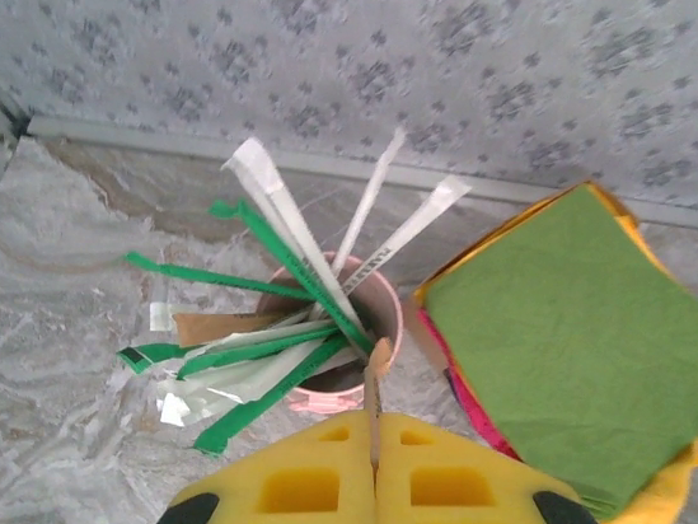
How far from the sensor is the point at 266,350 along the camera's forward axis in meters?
0.27

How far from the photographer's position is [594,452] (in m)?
0.34

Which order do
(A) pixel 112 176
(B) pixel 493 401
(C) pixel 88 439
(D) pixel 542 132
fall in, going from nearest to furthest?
(B) pixel 493 401 → (C) pixel 88 439 → (D) pixel 542 132 → (A) pixel 112 176

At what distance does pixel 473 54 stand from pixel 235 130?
24.7 cm

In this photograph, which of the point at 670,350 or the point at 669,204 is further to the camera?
the point at 669,204

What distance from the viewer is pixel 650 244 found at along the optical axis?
475 millimetres

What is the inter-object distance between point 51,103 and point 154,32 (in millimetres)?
181

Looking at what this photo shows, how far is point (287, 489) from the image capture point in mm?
72

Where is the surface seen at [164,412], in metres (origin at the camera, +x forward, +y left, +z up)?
(0.222, 0.081, -0.066)

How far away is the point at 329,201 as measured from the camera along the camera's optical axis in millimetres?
481

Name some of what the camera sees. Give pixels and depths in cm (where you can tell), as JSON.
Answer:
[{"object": "straw wrappers", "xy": [384, 257], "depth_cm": 30.9}, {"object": "thin wooden stirrer", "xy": [371, 378]}, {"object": "white paper straw wrapper", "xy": [398, 234], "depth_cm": 29.4}, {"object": "small pink cup", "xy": [332, 393]}]

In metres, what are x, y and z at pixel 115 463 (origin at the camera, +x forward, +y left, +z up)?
(0.387, 0.179, -0.154)

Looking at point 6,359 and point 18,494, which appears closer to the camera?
point 18,494

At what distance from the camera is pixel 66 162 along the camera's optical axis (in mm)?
485

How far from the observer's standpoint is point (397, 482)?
66 mm

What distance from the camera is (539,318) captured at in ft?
1.25

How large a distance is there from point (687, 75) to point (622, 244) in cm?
13.8

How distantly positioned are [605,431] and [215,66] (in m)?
0.42
